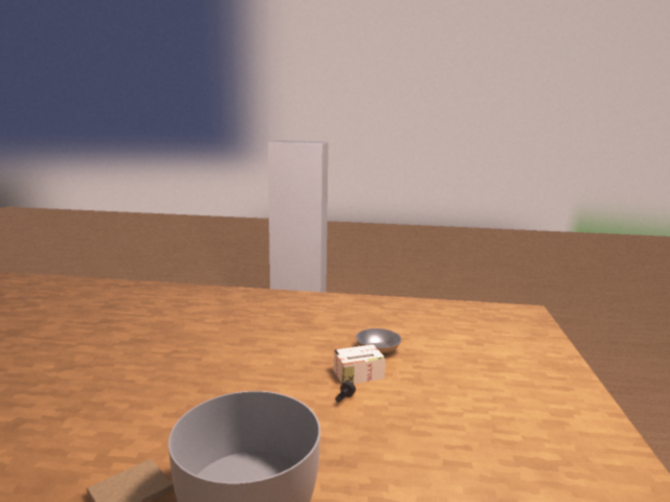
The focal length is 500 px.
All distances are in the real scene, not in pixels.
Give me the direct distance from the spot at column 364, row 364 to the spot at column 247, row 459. approximately 0.259 meters
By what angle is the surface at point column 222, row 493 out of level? approximately 89 deg
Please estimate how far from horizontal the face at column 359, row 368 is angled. approximately 90 deg
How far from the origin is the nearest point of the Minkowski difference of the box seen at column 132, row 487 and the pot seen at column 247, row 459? approximately 0.016 meters
